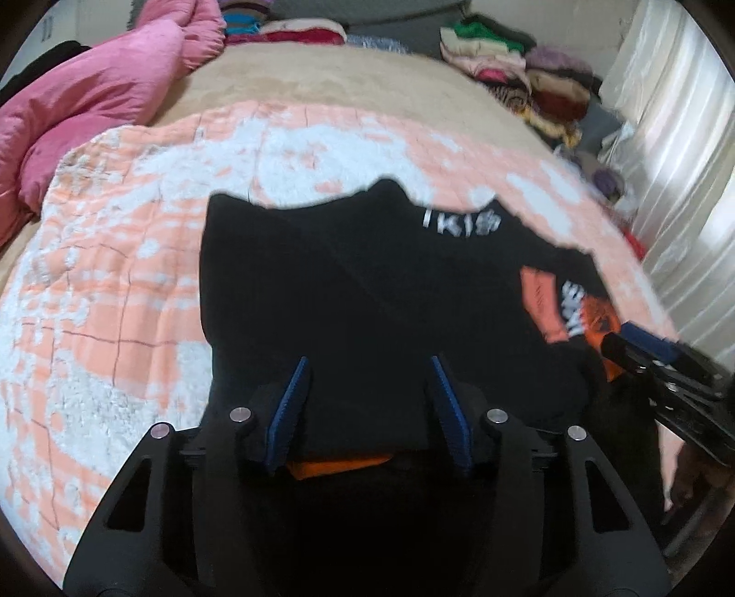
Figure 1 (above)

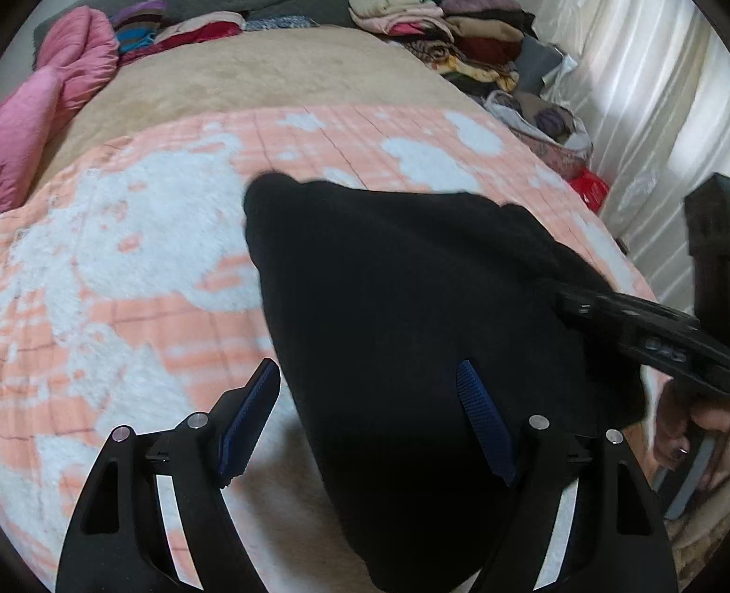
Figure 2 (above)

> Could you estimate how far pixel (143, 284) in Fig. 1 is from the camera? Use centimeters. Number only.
14.9
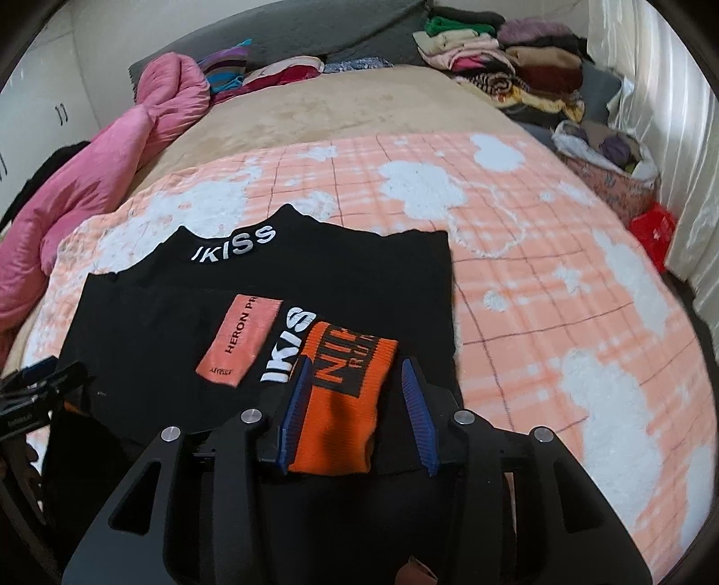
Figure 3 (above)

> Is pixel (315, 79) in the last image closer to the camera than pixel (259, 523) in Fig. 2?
No.
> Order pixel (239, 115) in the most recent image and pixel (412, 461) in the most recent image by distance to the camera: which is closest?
pixel (412, 461) in the most recent image
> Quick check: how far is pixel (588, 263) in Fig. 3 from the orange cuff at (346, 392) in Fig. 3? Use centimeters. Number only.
26.0
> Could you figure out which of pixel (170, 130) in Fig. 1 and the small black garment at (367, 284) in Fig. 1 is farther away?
pixel (170, 130) in Fig. 1
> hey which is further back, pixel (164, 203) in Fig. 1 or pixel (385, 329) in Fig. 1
pixel (164, 203) in Fig. 1
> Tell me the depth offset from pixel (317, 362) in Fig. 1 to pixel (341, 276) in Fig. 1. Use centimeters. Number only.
3.5
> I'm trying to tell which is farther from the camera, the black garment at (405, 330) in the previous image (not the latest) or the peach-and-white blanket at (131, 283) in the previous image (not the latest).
peach-and-white blanket
